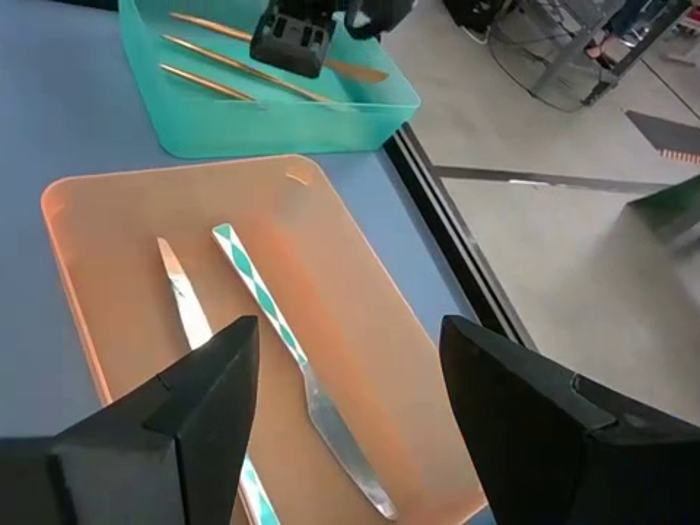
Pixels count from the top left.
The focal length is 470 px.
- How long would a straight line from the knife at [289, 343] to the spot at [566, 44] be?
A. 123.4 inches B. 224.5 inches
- A
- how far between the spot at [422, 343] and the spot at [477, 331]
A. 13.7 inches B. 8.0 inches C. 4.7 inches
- B
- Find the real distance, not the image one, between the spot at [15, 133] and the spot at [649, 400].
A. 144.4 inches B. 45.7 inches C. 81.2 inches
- C
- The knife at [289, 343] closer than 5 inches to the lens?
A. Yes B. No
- B
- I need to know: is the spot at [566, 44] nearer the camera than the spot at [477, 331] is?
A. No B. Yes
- A
